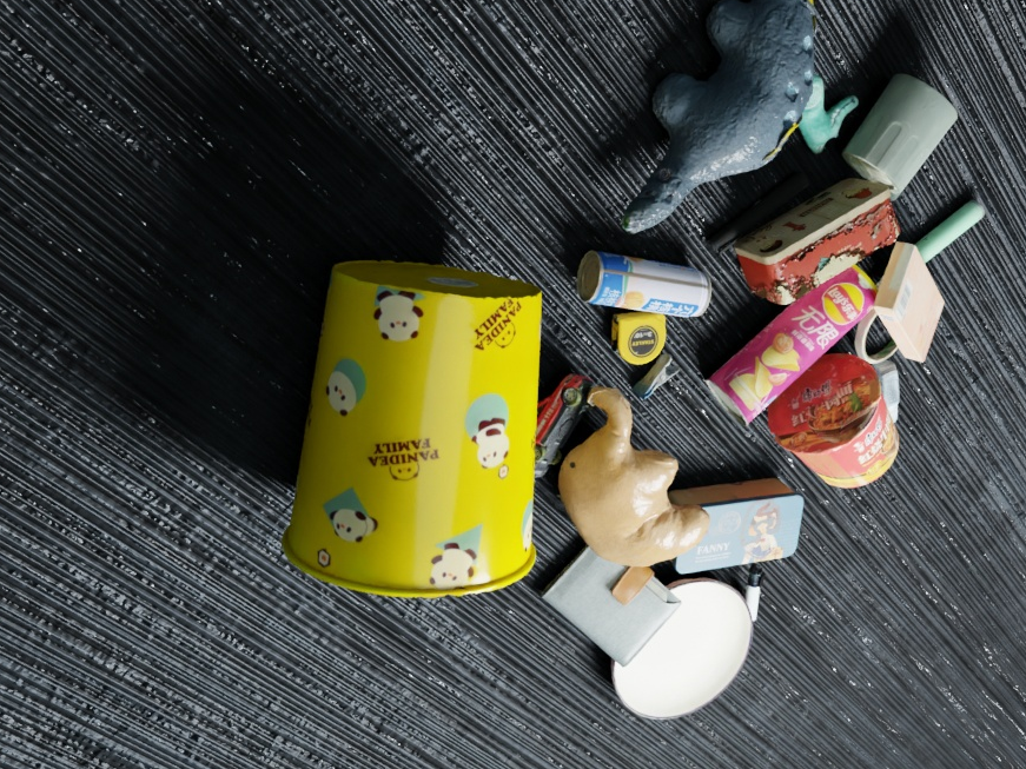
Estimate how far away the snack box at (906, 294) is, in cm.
125.9
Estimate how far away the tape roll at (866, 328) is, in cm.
130.1
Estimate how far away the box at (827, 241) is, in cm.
118.1
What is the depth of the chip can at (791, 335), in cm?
122.2
